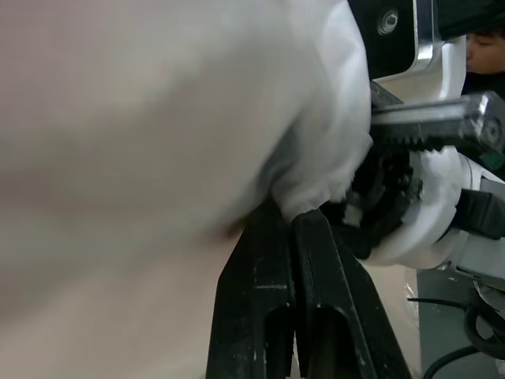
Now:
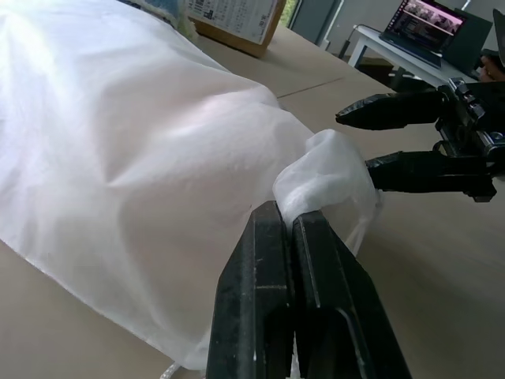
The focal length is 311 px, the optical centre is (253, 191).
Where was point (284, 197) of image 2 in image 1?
moved
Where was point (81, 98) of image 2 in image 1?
out of view
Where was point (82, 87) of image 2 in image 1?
out of view
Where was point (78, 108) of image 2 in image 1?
out of view
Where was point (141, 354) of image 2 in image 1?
out of view
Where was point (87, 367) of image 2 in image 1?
out of view
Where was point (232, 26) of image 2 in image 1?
out of view
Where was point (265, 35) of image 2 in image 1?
out of view
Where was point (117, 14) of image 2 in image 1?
out of view
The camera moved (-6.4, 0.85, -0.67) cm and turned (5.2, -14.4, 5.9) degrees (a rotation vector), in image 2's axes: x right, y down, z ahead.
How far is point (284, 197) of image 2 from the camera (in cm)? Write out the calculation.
Match in image 1: it moved, so can't triangulate
Depth ≈ 9.0 cm
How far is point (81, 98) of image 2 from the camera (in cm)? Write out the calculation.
Match in image 1: out of view, so can't triangulate
Depth ≈ 12.5 cm
